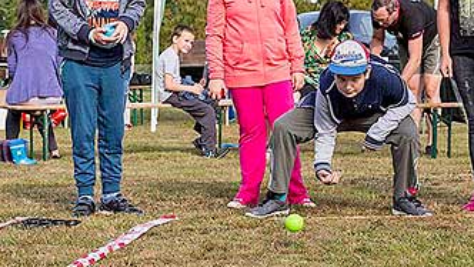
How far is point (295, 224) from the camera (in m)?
6.85
